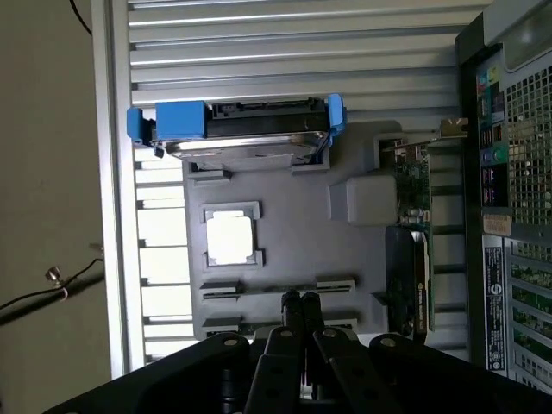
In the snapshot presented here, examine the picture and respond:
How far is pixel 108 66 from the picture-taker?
0.342m

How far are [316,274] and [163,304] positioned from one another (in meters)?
0.159

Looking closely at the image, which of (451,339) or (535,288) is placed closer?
(535,288)

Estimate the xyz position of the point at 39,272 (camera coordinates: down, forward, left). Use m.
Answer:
(0.217, 1.192, 0.838)

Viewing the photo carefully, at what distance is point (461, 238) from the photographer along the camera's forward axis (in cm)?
33.5

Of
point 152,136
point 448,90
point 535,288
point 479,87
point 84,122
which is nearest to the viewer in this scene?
point 152,136

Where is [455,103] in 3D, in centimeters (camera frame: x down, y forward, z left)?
(-10.6, 33.2, -17.8)

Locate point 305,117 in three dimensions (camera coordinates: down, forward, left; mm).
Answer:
(-50, 182, -16)

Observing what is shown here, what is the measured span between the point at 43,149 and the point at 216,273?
116.6cm

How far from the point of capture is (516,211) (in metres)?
0.272

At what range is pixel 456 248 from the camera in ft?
1.102

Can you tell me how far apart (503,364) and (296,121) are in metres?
0.315

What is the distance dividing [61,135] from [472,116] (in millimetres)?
1277

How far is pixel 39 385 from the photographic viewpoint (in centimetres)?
120.7

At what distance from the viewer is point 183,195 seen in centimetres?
34.1

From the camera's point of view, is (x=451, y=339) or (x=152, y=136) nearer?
(x=152, y=136)

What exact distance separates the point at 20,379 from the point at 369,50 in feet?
5.046

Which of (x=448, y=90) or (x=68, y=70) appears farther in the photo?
(x=68, y=70)

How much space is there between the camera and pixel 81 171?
3.834ft

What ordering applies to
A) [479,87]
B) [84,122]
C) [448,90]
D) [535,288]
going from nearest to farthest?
[535,288] → [479,87] → [448,90] → [84,122]

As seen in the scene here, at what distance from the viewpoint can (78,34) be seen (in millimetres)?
1163

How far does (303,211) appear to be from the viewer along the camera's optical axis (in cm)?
33.0

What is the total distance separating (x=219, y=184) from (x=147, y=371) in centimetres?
25.7
